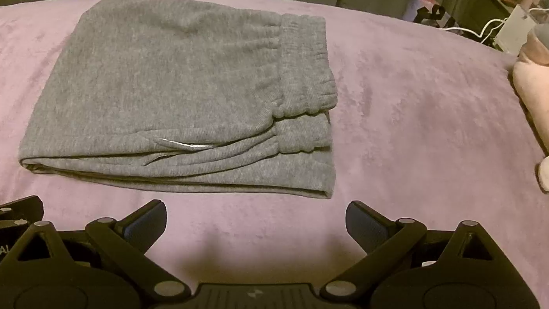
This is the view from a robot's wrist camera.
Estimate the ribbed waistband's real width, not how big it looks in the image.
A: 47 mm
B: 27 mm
A
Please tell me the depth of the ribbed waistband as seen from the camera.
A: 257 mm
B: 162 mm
A
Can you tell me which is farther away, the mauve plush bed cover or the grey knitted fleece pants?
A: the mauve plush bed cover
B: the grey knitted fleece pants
A
